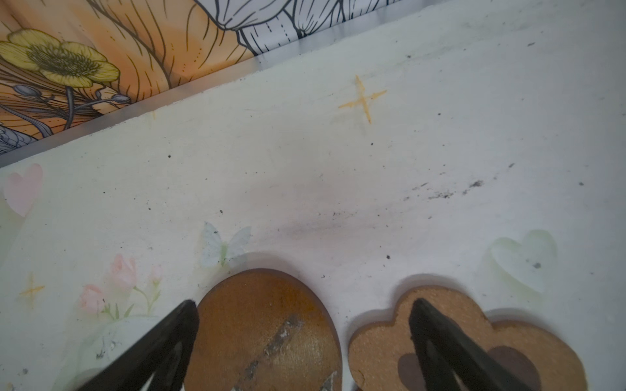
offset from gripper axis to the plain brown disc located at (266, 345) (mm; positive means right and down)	[-24, 62]
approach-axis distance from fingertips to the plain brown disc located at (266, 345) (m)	0.024
